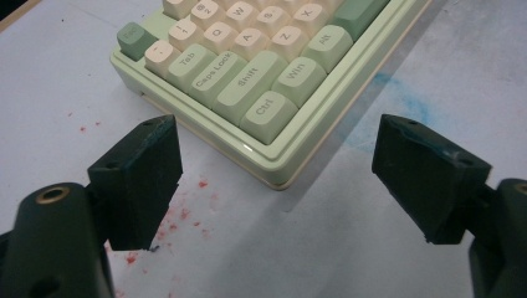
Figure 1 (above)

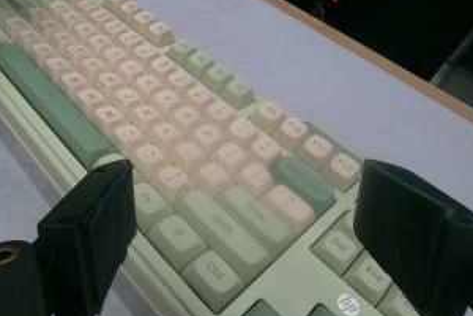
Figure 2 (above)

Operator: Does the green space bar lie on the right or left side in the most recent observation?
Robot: left
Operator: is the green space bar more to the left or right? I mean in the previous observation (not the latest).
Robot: right
